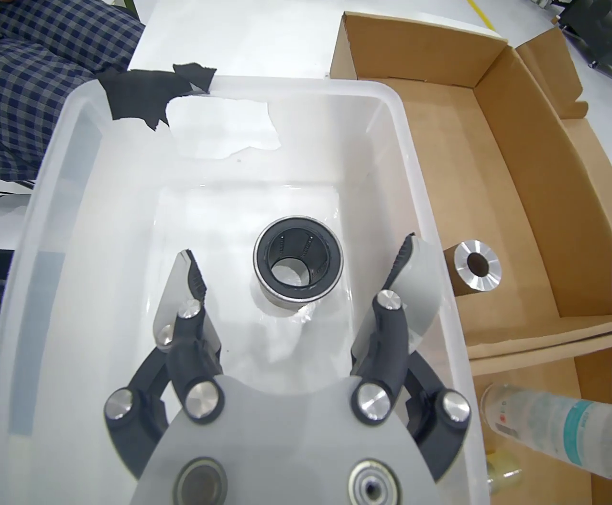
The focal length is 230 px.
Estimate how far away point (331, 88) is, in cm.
13.6
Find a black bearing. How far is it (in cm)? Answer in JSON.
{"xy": [288, 248], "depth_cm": 15.2}
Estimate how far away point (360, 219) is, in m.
0.181
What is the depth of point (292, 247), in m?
0.151
